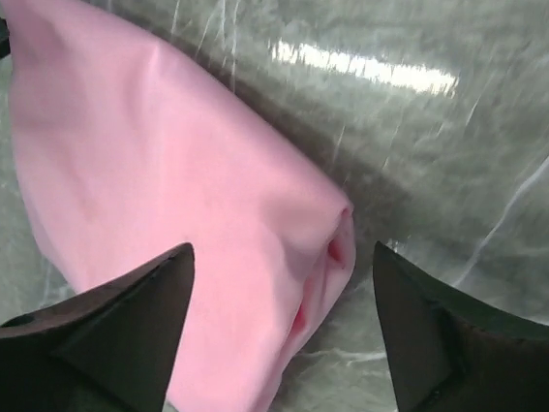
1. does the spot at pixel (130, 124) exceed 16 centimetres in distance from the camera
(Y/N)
Y.
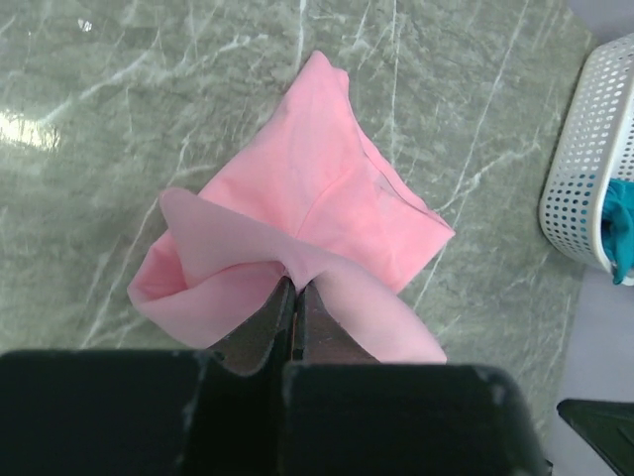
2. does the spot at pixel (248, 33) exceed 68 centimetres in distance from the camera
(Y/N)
N.
